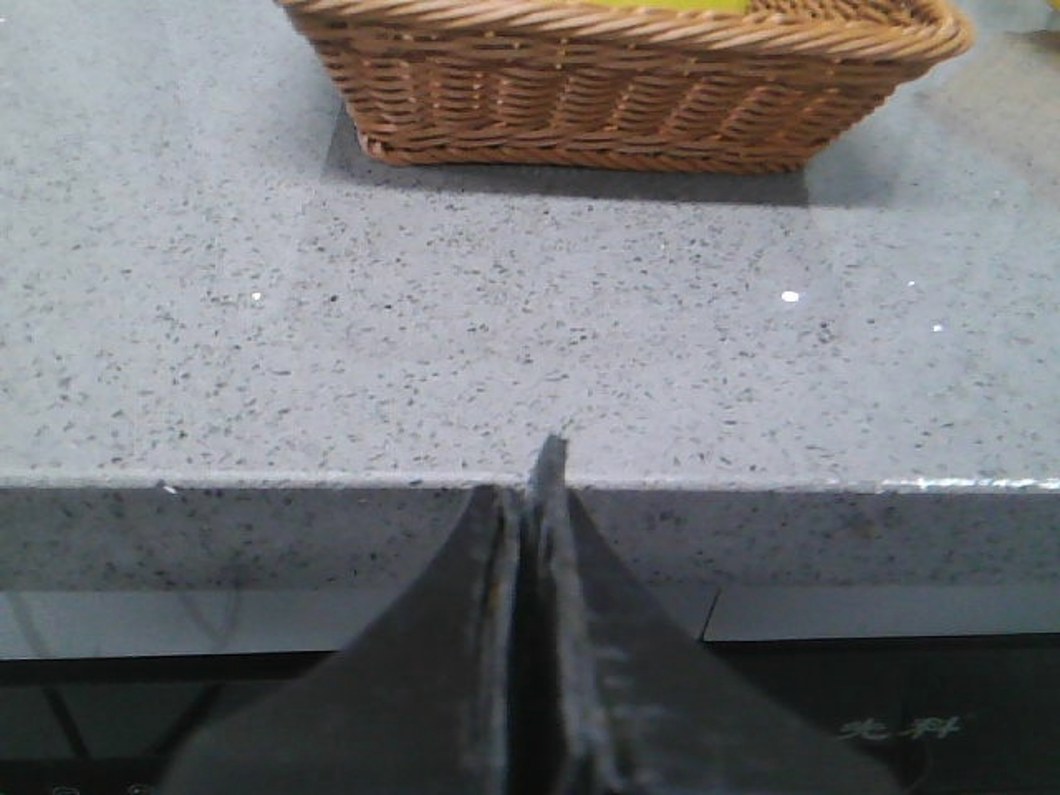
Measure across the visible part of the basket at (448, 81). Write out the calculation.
Real span ~ 18.9 cm
Edge pixels: (338, 86), (895, 86)
Span in the image = 895 - 338 = 557 px
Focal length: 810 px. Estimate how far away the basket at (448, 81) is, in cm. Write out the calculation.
Distance from the camera = focal length * real span / span in the image = 810 * 18.9 / 557 = 27.5 cm
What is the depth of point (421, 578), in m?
0.09
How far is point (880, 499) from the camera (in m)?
0.19
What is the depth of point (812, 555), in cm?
20.4
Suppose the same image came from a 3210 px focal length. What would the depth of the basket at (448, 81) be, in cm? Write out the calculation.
Distance from the camera = focal length * real span / span in the image = 3210 * 18.9 / 557 = 108.9 cm
